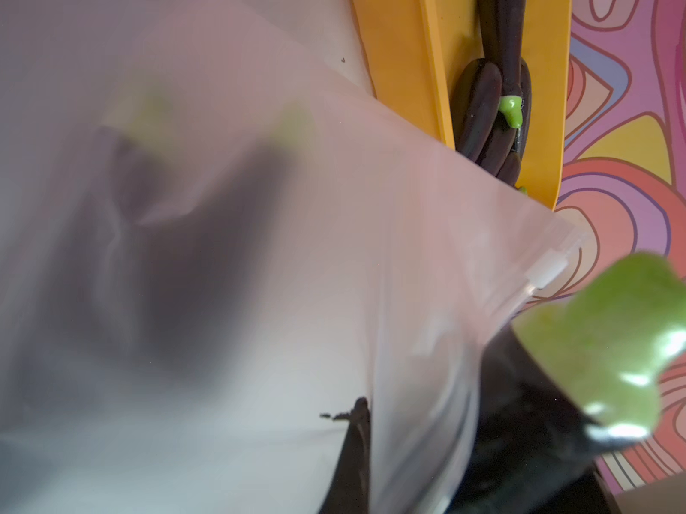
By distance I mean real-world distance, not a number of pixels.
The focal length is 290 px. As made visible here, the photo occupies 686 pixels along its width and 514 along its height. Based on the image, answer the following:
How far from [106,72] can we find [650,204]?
0.590 metres

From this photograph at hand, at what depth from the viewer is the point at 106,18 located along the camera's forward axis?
0.121 meters

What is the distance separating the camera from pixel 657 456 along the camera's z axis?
42.6 cm

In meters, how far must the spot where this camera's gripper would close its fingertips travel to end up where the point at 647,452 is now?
0.652

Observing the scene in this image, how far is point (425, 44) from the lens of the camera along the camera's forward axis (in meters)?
0.160

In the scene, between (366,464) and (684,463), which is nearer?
(366,464)

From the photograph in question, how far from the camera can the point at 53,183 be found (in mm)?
117

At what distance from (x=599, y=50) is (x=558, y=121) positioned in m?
0.192

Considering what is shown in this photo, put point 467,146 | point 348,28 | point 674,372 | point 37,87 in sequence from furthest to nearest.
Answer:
point 674,372, point 467,146, point 348,28, point 37,87

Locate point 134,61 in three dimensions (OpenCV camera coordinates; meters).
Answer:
(-0.087, -0.077, 0.128)

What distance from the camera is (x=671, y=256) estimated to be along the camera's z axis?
366 mm

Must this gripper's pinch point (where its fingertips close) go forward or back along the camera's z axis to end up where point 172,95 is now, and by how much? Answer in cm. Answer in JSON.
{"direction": "forward", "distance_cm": 3.9}

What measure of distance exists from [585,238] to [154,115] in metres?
0.572

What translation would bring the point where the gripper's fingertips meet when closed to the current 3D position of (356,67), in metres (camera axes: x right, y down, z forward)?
(0.002, -0.173, 0.104)

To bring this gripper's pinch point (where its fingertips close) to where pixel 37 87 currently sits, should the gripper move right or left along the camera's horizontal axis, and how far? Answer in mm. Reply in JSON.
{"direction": "left", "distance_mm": 118}

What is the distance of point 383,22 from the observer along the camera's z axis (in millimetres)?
174

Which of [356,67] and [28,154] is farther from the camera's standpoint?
[356,67]

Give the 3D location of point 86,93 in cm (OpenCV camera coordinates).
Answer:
(-10.0, -6.0, 12.1)

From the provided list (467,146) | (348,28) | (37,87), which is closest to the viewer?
(37,87)

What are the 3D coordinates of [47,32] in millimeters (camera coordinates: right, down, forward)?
(-106, -76, 112)

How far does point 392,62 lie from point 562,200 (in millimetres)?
435

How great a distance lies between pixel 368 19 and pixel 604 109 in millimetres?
430

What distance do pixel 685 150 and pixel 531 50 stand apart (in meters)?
0.259

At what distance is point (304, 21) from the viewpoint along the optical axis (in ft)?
0.554

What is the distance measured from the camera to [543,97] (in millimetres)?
310

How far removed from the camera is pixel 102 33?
121 millimetres

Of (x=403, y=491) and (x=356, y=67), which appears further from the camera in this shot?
(x=356, y=67)
